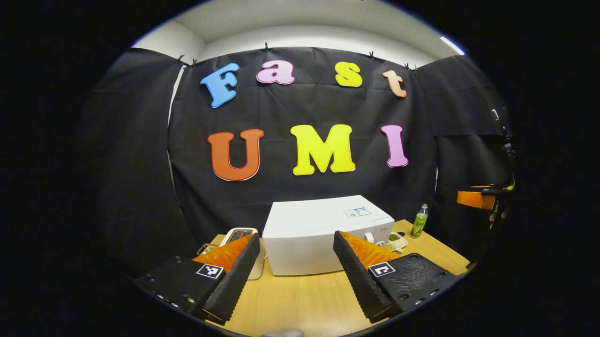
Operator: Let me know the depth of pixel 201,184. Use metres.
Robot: about 0.643 metres
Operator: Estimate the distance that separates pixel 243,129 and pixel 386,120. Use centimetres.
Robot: about 81.7 centimetres
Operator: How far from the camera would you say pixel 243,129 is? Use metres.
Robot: about 0.676 metres
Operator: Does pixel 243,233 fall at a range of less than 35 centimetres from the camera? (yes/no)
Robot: no
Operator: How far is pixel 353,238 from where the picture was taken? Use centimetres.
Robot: about 12.4 centimetres
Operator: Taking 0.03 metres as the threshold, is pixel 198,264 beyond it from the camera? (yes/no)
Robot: yes
